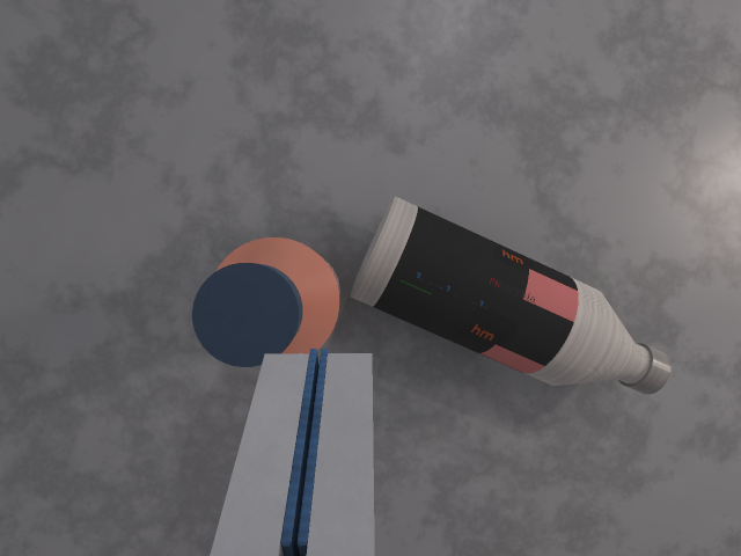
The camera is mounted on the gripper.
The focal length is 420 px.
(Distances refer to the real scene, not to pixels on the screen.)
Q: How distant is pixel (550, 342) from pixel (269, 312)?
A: 176 mm
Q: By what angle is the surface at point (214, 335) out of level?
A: 0°
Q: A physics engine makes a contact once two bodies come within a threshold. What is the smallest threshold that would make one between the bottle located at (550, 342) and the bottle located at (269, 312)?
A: 6 mm
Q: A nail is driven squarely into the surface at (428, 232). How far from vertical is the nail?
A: 33°
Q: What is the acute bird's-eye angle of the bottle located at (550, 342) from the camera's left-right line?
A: 24°
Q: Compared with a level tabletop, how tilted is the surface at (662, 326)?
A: 0°
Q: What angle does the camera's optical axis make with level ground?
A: 86°
